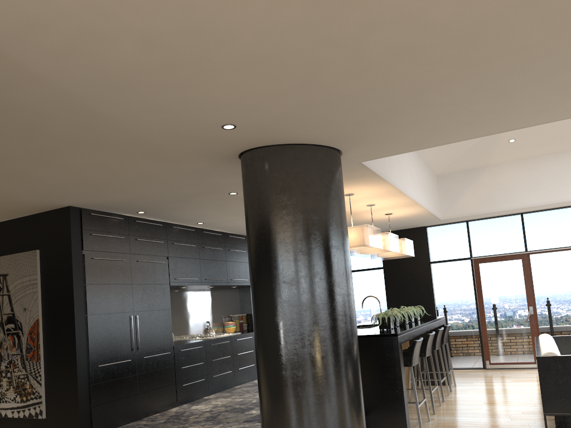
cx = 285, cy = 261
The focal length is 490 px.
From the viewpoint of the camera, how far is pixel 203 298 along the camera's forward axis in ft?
27.9

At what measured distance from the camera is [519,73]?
2.99 m

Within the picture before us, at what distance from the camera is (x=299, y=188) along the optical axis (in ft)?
12.9

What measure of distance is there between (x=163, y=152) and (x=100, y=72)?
134 cm

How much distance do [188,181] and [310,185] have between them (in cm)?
146

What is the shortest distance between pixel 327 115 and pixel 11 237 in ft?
14.2

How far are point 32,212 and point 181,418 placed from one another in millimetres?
2928

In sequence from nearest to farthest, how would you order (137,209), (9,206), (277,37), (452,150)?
(277,37)
(9,206)
(137,209)
(452,150)

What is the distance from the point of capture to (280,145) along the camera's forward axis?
3.94m

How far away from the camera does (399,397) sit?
5053mm

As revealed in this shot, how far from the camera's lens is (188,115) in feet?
10.5

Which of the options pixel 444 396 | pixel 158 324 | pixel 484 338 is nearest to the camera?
pixel 158 324

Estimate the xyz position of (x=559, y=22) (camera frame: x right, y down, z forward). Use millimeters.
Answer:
(1351, -1182, 2432)

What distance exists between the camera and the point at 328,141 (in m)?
3.96

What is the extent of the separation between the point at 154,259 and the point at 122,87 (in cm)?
396

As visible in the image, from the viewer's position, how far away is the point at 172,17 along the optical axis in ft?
7.00

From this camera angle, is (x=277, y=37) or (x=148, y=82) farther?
(x=148, y=82)

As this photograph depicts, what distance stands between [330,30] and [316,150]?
1.69 m

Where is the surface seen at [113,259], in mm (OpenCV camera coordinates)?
(-2045, -14, 5852)

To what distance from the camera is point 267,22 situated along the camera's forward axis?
2227mm

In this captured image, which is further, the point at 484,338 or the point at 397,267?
the point at 397,267

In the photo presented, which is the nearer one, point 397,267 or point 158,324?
point 158,324

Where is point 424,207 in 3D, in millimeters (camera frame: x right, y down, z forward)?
(2078, -812, 7381)
